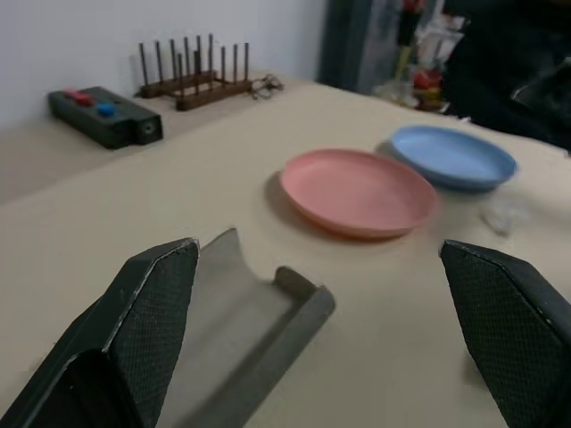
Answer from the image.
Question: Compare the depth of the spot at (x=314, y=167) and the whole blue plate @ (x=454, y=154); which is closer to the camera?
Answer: spot at (x=314, y=167)

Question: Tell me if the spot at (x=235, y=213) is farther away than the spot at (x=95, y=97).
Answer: No

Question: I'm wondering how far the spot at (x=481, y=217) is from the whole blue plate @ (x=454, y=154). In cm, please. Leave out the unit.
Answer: 18.9

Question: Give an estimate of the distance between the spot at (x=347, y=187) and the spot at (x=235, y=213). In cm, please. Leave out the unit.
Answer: 15.2

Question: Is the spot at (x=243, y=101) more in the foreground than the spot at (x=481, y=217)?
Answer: No

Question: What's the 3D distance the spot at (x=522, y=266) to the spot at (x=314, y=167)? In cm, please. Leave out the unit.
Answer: 41.2

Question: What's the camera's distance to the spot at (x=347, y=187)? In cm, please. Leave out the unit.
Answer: 45.0

